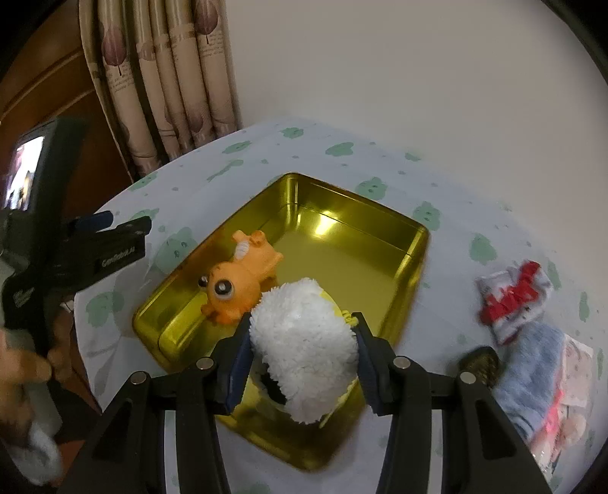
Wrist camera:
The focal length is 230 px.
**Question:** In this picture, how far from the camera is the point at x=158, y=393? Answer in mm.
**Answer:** Depth: 61 mm.

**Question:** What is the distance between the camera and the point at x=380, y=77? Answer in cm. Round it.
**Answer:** It's 34 cm away.

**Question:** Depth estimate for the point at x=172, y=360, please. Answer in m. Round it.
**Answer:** Somewhere near 0.17 m.

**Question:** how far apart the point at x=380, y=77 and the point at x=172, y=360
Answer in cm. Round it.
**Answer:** It's about 54 cm.

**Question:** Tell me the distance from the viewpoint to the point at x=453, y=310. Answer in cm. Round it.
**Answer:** About 21 cm.

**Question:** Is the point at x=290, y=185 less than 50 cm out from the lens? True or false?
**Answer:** True

